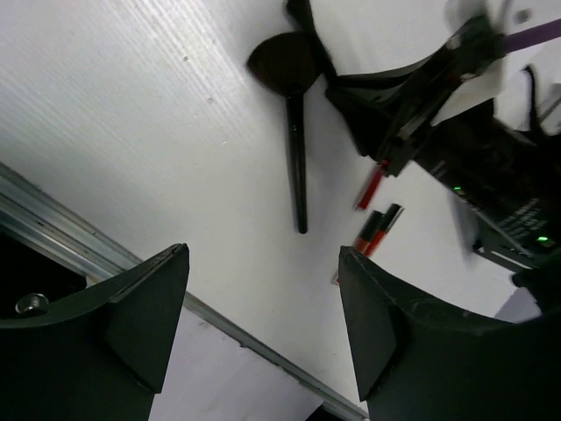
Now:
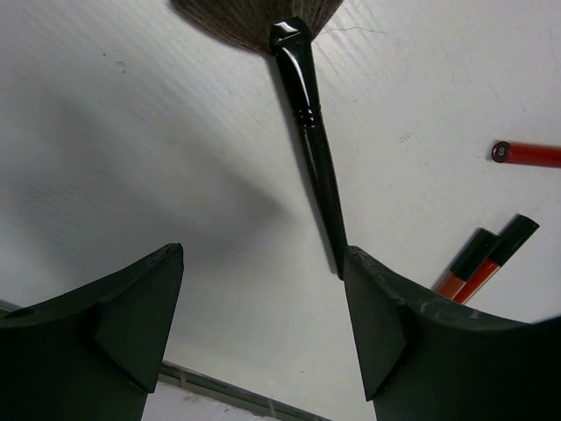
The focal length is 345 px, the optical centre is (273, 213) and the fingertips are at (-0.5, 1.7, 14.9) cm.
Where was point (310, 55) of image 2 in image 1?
[303, 100]
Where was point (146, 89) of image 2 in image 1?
[221, 111]
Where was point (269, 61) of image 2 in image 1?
[283, 100]
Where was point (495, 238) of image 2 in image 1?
[381, 215]
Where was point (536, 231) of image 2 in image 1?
[404, 211]
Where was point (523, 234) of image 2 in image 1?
[396, 213]
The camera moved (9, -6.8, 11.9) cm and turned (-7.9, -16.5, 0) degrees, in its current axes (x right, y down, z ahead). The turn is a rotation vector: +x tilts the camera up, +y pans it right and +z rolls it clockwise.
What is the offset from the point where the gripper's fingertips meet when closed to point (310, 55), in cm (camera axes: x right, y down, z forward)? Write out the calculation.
Match in image 1: (303, 100)
Lens distortion: small
Without the rotation = (303, 100) rotated by (7.9, 16.5, 0) degrees = (414, 33)
Parallax in x = 414 - 310 = 104 px
Pixels from centre = 414 - 273 = 141 px
Depth = (focal length * move right - pixels from centre * move ahead) / parallax = (345 * 9 - 141 * 11.9) / 104 = (3105 - 1677.9) / 104 = 1427.1 / 104 = 13.7 cm
Right of the camera = (x - centre x) * depth / focal length = (310 - 273) * 13.7 / 345 = 1.5 cm
Down from the camera = (y - centre y) * depth / focal length = (55 - 213) * 13.7 / 345 = -6.3 cm
Offset = (right, down, depth) - fingertips = (1.5, -6.3, 13.7) - (-0.5, 1.7, 14.9) = (2.0, -8.0, -1.2) cm
Would the fingertips close on that exact spot? no
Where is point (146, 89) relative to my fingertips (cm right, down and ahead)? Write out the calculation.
Match in image 1: (221, 111)
Lens distortion: small
Without the rotation = (221, 111) rotated by (7.9, 16.5, 0) degrees = (321, 57)
Parallax in x = 321 - 146 = 175 px
Pixels from centre = 321 - 273 = 48 px
Depth = (focal length * move right - pixels from centre * move ahead) / parallax = (345 * 9 - 48 * 11.9) / 175 = (3105 - 571.2) / 175 = 2533.8 / 175 = 14.5 cm
Right of the camera = (x - centre x) * depth / focal length = (146 - 273) * 14.5 / 345 = -5.3 cm
Down from the camera = (y - centre y) * depth / focal length = (89 - 213) * 14.5 / 345 = -5.2 cm
Offset = (right, down, depth) - fingertips = (-5.3, -5.2, 14.5) - (-0.5, 1.7, 14.9) = (-4.8, -6.9, -0.4) cm
Would the fingertips close on that exact spot? no
